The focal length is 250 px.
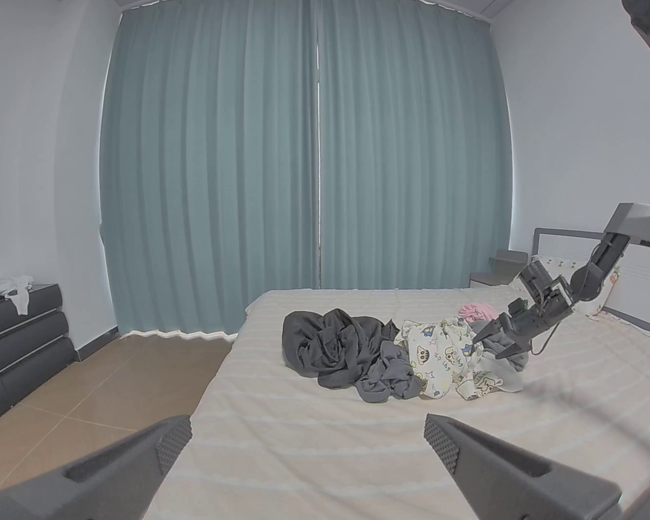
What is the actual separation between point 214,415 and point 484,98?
2.71 metres

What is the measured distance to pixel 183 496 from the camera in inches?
8.64

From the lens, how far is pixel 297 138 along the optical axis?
5.442 feet

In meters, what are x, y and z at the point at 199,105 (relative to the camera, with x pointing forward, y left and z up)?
(1.546, 0.868, 1.130)

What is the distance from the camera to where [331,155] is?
1.71 metres

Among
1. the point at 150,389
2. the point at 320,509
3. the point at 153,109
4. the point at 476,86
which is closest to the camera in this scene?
the point at 320,509

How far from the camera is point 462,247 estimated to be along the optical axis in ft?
6.30

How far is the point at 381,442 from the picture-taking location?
0.36 metres

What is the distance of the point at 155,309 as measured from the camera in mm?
1691

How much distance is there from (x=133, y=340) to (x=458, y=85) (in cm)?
332.9

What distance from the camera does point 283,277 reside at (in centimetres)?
175.5

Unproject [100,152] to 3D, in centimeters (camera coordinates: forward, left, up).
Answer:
(145.2, 169.3, 89.7)

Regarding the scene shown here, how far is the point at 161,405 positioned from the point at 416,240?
1.92 metres

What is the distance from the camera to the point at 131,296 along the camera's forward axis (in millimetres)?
1636

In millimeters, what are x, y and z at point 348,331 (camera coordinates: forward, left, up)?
(643, -63, -187)

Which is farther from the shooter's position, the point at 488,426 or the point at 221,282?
the point at 221,282

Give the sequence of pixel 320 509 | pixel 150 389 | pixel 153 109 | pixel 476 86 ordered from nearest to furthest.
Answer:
pixel 320 509
pixel 150 389
pixel 153 109
pixel 476 86

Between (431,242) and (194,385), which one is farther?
(431,242)

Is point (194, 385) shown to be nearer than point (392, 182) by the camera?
Yes

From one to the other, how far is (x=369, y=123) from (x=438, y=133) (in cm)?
55.5

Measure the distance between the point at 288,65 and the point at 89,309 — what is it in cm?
226.6

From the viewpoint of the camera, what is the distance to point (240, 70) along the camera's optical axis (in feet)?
5.08

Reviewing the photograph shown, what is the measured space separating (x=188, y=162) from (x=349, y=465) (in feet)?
6.28
